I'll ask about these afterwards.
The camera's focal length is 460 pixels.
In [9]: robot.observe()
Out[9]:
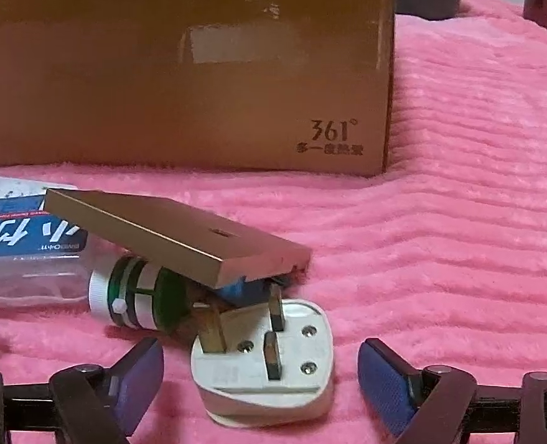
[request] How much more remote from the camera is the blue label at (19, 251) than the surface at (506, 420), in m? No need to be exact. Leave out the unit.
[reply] 0.10
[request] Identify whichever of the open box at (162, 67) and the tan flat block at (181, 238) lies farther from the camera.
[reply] open box
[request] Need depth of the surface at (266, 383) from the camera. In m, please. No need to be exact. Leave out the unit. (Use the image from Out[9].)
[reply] 0.15
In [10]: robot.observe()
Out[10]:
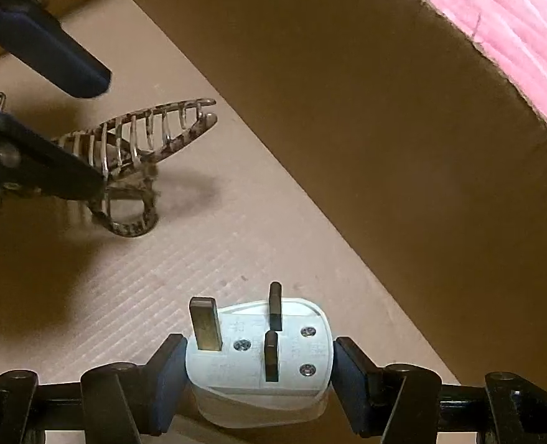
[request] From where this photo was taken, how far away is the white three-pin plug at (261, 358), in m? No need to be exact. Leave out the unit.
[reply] 0.12
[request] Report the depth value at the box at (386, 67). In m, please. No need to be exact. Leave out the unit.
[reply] 0.12
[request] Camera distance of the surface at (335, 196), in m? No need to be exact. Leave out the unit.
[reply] 0.19
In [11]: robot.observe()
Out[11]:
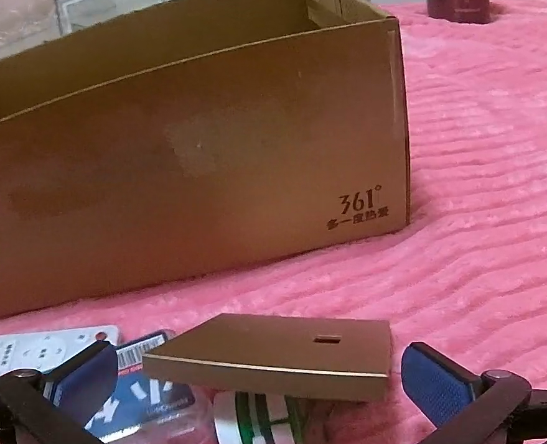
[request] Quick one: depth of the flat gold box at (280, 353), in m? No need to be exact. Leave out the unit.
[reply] 0.15
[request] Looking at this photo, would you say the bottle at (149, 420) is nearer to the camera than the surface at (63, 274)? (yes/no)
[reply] yes
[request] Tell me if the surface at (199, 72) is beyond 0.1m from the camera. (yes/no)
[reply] yes
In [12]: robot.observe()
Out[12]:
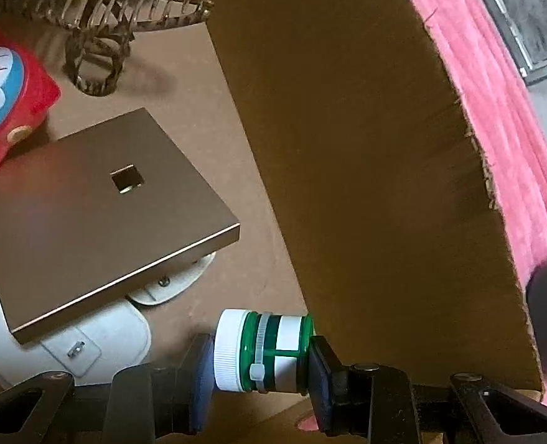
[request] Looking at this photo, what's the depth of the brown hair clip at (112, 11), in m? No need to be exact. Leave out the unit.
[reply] 0.18
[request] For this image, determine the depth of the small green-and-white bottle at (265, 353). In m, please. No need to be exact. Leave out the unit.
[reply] 0.13
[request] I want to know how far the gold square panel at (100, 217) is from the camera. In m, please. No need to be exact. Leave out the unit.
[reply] 0.15
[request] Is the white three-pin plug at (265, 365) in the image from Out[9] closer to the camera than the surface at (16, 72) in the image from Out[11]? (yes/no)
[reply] yes
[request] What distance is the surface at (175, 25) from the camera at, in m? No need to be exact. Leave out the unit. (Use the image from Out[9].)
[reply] 0.22
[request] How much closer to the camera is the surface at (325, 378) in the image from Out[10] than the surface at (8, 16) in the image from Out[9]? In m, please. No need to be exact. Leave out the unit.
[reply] 0.10
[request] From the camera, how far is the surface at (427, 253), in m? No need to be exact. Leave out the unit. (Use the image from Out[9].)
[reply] 0.21
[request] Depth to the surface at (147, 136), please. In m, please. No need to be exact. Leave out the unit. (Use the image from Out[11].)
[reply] 0.21
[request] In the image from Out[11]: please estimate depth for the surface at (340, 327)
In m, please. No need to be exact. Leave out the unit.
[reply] 0.19
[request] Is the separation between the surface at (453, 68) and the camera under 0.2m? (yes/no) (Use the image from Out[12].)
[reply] no
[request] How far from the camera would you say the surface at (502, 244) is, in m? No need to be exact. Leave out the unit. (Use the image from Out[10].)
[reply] 0.12
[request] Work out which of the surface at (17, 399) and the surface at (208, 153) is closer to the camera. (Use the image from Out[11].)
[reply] surface at (17, 399)
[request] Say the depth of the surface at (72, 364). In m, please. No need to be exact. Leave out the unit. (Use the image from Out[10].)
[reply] 0.18
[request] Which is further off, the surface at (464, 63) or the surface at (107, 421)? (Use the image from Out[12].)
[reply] surface at (464, 63)
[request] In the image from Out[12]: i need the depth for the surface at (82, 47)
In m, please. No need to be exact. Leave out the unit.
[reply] 0.21
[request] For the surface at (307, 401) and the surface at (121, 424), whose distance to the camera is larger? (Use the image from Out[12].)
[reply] surface at (307, 401)
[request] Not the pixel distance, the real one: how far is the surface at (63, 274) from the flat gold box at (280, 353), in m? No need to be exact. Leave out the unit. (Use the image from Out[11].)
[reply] 0.17
